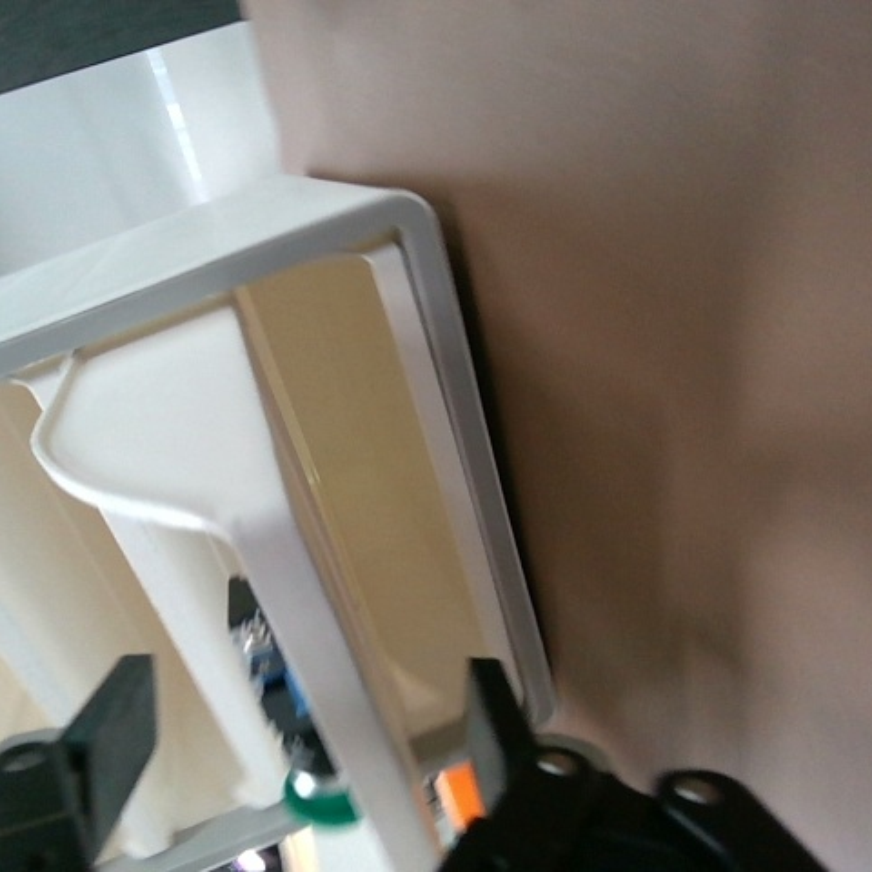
The gap from the gripper tips to the open drawer @ <311, 545> is around 4 centimetres.
